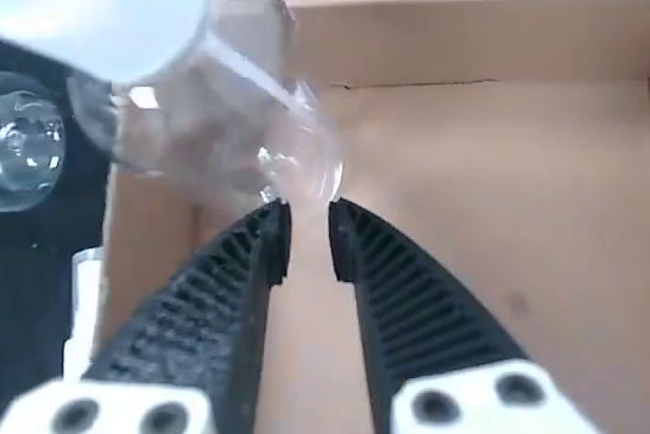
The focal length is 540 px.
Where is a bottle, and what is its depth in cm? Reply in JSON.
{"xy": [21, 132], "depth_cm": 16.4}
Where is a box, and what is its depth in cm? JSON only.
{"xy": [540, 126], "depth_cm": 16.6}
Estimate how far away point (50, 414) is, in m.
0.070
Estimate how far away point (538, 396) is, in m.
0.079
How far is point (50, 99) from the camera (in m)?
0.173
